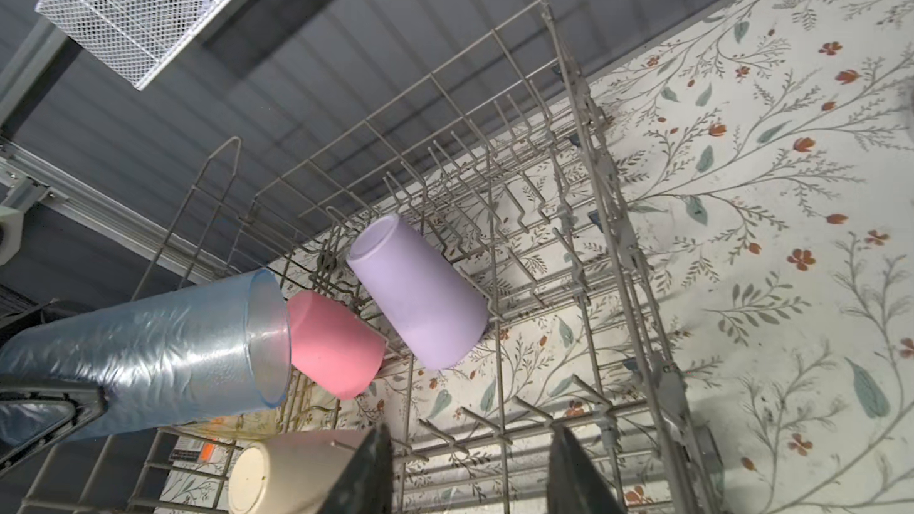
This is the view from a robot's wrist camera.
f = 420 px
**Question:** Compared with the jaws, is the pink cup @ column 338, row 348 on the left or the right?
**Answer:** Left

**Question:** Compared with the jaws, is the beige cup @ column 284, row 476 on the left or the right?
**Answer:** Left

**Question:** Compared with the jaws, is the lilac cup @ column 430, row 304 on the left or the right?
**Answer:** Left

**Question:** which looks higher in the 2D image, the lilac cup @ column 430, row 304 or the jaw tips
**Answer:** The lilac cup @ column 430, row 304

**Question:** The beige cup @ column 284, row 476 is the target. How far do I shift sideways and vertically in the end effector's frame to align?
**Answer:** Left: 14.2 centimetres, down: 23.8 centimetres

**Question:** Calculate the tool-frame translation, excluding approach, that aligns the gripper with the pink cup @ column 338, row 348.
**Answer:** Left: 13.0 centimetres, down: 22.9 centimetres

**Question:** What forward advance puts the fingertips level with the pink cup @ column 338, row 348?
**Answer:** 26.6 centimetres

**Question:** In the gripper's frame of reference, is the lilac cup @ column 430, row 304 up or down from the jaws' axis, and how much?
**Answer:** Down: 15.2 centimetres

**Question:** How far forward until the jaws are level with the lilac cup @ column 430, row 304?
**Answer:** 23.6 centimetres

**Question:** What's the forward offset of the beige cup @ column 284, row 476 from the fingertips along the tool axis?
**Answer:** 14.6 centimetres

